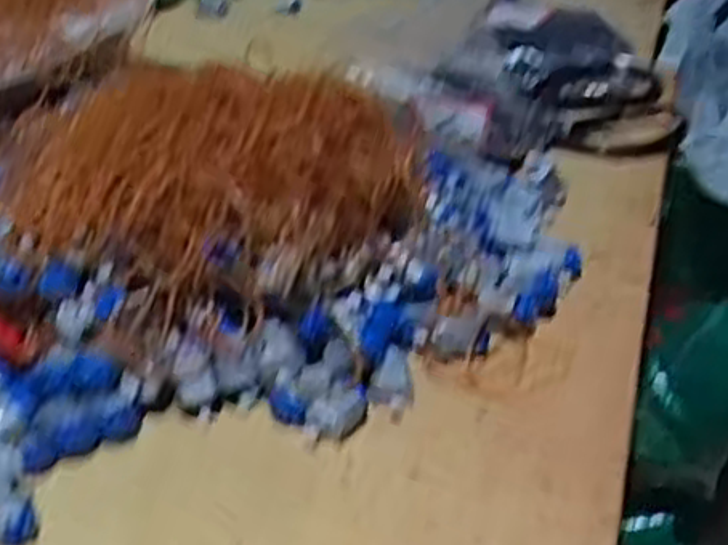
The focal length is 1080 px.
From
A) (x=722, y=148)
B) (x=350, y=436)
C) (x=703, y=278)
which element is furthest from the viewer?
(x=703, y=278)

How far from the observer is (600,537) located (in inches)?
17.11

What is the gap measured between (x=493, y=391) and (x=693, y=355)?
35.7 cm

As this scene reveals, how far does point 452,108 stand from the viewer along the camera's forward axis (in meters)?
0.68

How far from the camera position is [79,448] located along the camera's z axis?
0.46m

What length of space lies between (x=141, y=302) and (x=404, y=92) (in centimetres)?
25.7

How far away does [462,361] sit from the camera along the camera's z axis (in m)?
0.53

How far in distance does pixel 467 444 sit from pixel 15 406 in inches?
7.66

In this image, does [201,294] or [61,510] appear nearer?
[61,510]

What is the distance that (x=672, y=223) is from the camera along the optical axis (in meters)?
0.83

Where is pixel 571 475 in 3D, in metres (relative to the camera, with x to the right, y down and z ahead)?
(0.087, 0.086, 0.474)

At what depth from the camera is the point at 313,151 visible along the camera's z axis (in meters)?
0.49

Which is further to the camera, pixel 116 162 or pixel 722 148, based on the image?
pixel 722 148

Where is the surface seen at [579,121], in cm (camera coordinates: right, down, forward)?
(14.3, -10.2, 74.4)

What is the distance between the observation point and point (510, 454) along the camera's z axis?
1.571 feet

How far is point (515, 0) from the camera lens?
0.86 m

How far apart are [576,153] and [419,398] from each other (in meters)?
0.28

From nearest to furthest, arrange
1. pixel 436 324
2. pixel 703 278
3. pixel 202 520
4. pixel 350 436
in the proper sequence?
pixel 202 520 < pixel 350 436 < pixel 436 324 < pixel 703 278

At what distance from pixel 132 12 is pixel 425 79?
0.18 metres

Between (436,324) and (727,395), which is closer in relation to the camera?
(436,324)

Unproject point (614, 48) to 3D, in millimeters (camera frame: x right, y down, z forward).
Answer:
(180, -162, 804)

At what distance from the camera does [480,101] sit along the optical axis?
67.9cm

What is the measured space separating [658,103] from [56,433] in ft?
1.62
